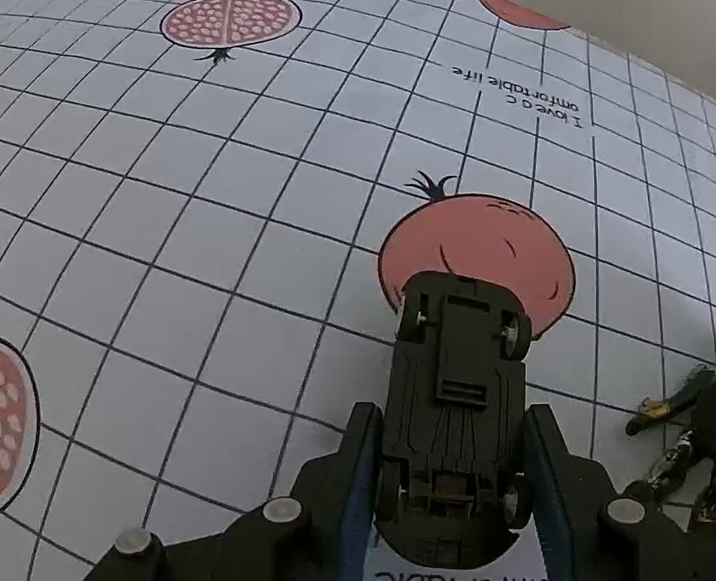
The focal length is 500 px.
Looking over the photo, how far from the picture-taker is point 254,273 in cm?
14.8

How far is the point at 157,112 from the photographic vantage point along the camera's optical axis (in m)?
0.177

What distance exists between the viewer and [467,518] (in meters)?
0.096

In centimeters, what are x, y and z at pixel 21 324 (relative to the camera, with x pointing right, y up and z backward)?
(-10.6, -1.0, -12.9)

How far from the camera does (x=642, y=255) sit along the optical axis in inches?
6.85

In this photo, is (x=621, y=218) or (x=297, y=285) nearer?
(x=297, y=285)

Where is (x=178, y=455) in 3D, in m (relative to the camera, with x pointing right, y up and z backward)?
(-0.048, -0.042, -0.119)

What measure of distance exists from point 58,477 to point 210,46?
0.182 metres

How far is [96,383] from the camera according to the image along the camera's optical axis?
12.5 cm

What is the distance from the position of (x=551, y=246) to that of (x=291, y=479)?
118 millimetres

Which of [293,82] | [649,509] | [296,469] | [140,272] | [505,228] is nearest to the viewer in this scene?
[649,509]

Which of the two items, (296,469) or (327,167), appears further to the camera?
(327,167)

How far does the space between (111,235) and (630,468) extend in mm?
180

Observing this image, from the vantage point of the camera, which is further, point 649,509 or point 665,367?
point 665,367

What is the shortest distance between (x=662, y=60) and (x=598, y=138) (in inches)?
8.21

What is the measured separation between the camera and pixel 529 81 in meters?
0.220

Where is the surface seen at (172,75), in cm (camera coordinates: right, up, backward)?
(-8.2, 8.9, -18.8)

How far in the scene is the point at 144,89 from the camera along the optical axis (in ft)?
0.598

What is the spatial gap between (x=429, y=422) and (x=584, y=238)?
0.355ft

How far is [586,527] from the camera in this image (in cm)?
7.1

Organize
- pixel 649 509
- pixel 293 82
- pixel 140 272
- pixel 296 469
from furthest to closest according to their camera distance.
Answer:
pixel 293 82 > pixel 140 272 > pixel 296 469 > pixel 649 509

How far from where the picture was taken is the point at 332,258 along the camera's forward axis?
0.505 feet

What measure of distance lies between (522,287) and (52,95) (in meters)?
0.209
